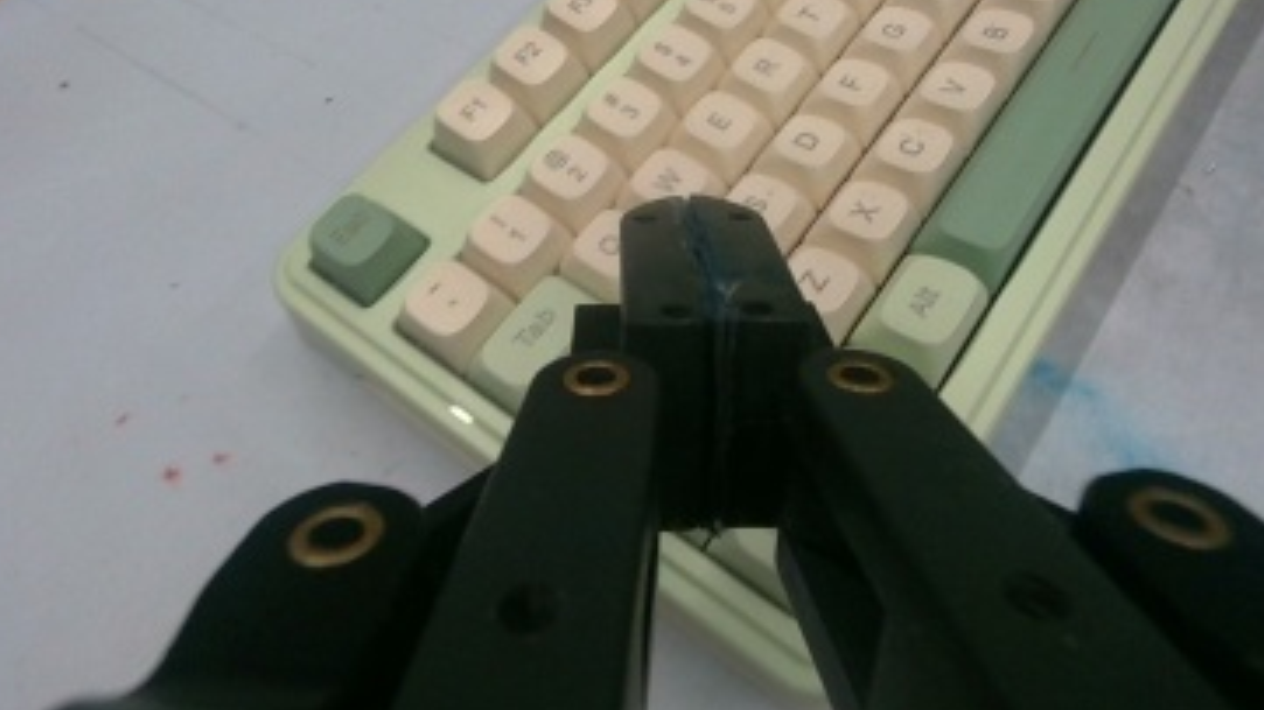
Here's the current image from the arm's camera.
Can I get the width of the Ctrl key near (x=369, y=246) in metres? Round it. I'd say 0.02 m.
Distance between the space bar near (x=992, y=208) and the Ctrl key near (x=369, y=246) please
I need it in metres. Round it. About 0.12 m apart.
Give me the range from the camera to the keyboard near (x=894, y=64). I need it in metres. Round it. Somewhere near 0.17 m.
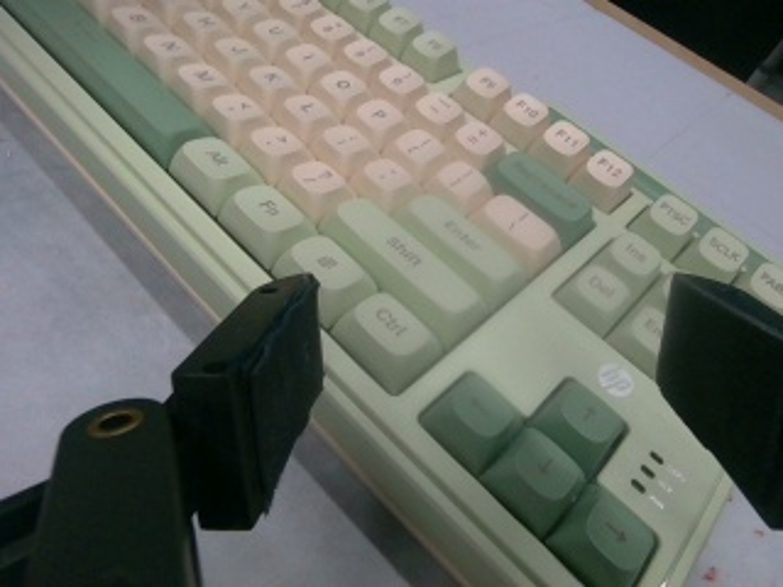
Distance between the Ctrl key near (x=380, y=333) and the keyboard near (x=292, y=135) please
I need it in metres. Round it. About 0.07 m apart.
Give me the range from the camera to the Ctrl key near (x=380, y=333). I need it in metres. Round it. Somewhere near 0.13 m.
